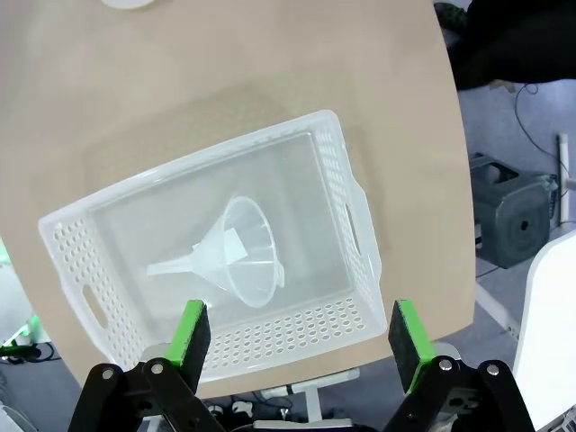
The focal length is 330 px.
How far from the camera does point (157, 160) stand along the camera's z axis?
0.312m

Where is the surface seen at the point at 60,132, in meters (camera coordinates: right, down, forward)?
(-0.257, -0.100, 0.293)

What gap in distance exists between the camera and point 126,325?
33.0 centimetres

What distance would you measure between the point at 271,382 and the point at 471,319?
29.6cm

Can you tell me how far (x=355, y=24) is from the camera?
0.937ft

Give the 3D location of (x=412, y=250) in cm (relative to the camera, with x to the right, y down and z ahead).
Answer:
(14.4, 3.4, 36.3)

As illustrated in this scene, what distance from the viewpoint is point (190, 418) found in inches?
2.77

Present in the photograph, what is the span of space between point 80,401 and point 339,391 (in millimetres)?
1621

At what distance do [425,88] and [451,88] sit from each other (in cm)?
3.6

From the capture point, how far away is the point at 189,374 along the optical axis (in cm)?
10.1

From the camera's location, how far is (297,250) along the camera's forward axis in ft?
1.149

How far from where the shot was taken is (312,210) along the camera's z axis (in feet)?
1.112

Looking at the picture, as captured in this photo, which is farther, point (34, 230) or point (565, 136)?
point (565, 136)

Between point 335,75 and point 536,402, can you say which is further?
point 536,402

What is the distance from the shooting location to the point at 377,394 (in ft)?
4.876

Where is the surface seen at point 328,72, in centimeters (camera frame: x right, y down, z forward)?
(3.9, -14.8, 29.9)

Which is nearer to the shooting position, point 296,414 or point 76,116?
point 76,116

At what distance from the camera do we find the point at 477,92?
3.883 feet

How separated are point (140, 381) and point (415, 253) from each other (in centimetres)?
33.9

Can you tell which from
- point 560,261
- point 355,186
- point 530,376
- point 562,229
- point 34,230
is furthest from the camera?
point 562,229

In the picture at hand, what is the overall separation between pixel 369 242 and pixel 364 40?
0.202 metres

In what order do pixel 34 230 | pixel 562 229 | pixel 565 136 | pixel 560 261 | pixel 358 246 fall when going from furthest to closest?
pixel 562 229
pixel 565 136
pixel 560 261
pixel 34 230
pixel 358 246

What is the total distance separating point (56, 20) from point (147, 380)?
1.307ft
